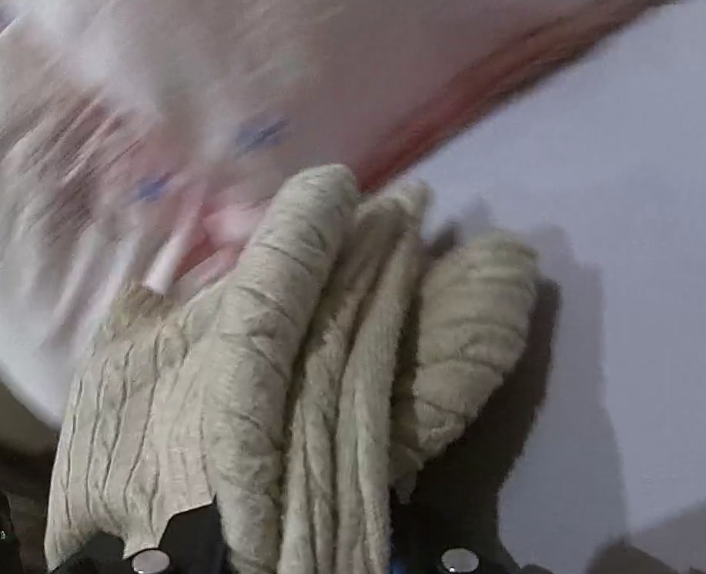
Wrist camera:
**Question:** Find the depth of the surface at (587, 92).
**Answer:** About 6.3 inches.

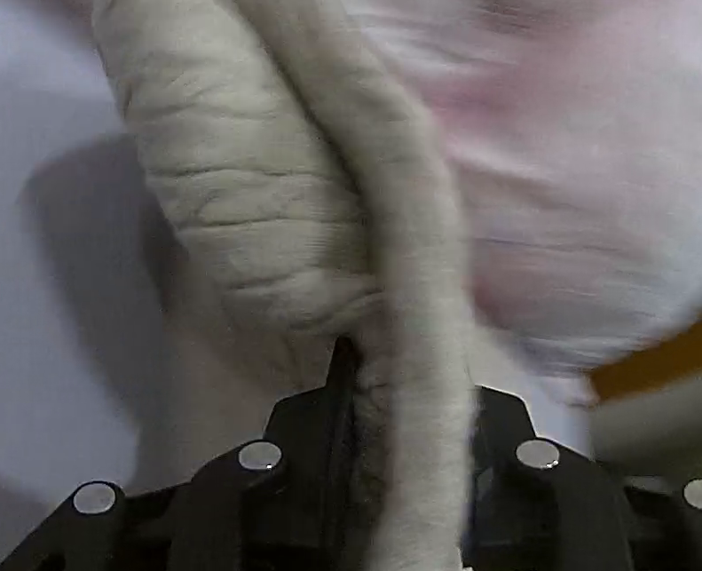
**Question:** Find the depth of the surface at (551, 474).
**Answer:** About 2.8 inches.

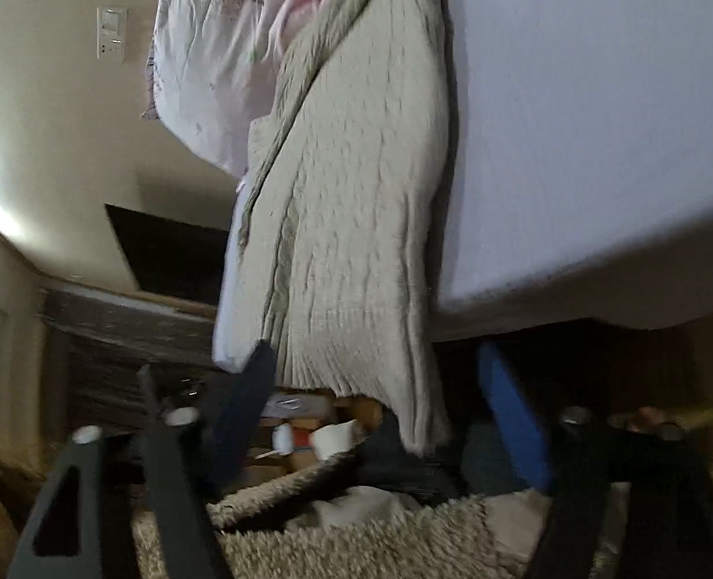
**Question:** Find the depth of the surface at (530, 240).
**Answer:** About 3.1 inches.

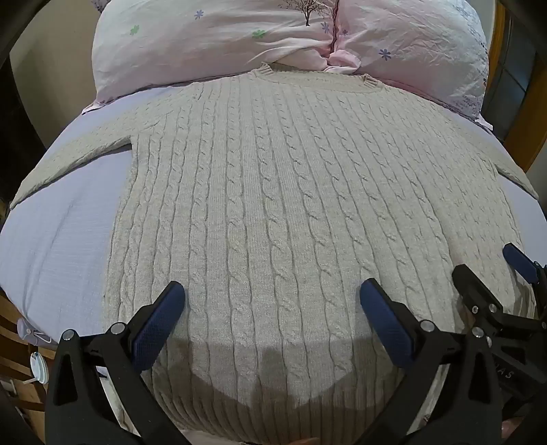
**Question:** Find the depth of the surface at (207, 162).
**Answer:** About 6.5 inches.

